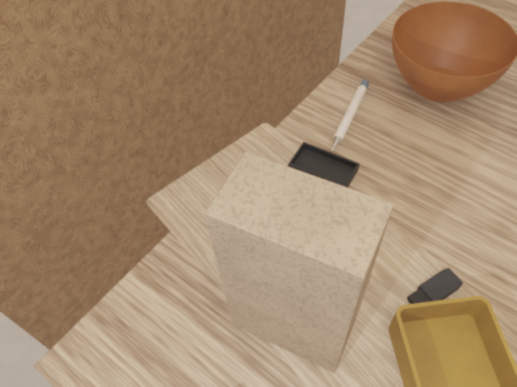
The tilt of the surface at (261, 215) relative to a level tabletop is 0°.
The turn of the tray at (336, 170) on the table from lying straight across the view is 30°.
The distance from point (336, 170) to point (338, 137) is 51 mm.
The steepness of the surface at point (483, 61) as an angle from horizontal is 56°.
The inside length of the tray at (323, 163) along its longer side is 75 mm.
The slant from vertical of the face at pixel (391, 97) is 90°.
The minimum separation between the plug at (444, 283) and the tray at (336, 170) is 145 mm.
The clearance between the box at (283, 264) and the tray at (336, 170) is 149 mm.
